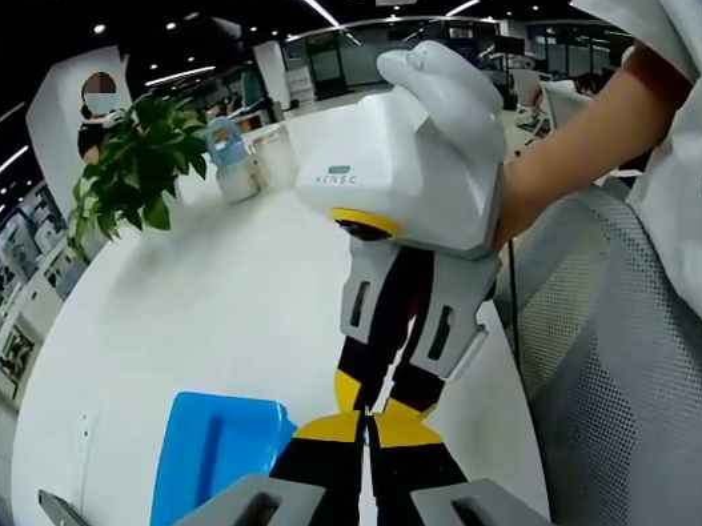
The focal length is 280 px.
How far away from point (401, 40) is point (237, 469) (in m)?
5.89

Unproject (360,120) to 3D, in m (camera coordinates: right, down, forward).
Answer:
(0.003, -0.051, 0.091)

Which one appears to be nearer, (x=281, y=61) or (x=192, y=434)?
(x=192, y=434)

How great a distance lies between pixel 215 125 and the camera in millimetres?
546

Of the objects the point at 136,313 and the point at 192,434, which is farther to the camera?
the point at 136,313

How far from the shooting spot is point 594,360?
0.16 metres

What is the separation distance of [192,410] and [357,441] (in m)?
0.22

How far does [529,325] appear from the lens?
0.24 meters

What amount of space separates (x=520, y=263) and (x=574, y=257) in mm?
70

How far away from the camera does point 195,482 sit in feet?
0.58

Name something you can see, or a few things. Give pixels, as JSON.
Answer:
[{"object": "potted plant", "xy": [135, 171]}, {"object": "grey mesh chair", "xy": [620, 370]}]

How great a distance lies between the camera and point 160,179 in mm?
453

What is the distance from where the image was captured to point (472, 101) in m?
0.07

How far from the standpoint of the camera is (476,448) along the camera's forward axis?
0.581 ft

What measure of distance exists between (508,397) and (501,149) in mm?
217

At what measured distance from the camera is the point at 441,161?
8.8 cm

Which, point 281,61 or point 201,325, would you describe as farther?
point 281,61

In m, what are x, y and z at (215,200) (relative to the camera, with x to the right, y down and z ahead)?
(-0.376, -0.174, 0.699)
